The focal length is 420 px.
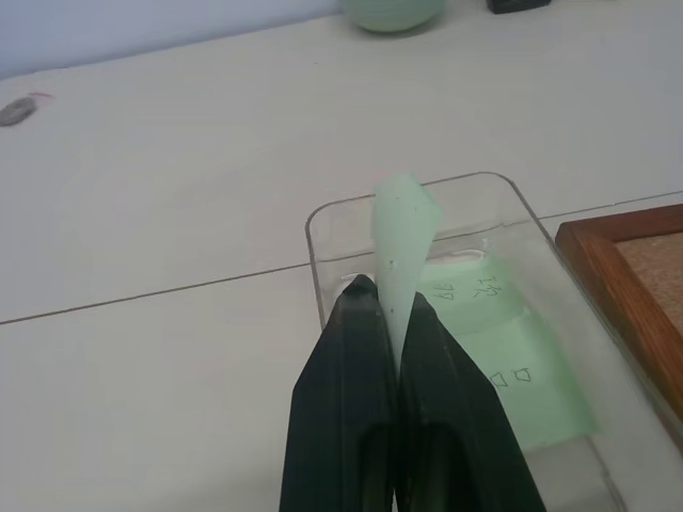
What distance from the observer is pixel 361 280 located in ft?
0.288

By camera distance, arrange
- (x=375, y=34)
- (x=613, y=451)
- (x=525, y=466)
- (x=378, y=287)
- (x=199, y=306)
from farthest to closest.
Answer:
(x=375, y=34) > (x=199, y=306) > (x=613, y=451) > (x=378, y=287) > (x=525, y=466)

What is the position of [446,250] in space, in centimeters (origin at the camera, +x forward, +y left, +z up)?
(24.3, -6.1, 0.6)

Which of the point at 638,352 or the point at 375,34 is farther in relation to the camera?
the point at 375,34

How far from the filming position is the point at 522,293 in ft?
0.708

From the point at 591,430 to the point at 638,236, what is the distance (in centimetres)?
11.1

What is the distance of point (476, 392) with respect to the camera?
64mm

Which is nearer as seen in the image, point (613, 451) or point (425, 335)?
point (425, 335)

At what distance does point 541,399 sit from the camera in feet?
0.568

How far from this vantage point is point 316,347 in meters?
0.071

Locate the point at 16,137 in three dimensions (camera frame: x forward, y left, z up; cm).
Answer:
(44.3, 34.6, 13.2)

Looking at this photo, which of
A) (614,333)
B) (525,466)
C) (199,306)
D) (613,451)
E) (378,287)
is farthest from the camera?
(199,306)

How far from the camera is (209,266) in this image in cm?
26.8

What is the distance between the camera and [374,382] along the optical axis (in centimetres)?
6.2

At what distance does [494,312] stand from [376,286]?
0.139 metres

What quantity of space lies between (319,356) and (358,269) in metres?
0.174

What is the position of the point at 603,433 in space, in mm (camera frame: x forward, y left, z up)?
(168, -106, -70)

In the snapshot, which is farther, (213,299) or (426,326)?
(213,299)

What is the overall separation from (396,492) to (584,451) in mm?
136

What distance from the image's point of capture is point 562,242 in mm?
227

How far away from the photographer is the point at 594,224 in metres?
0.228

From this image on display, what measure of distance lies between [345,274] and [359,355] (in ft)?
0.573
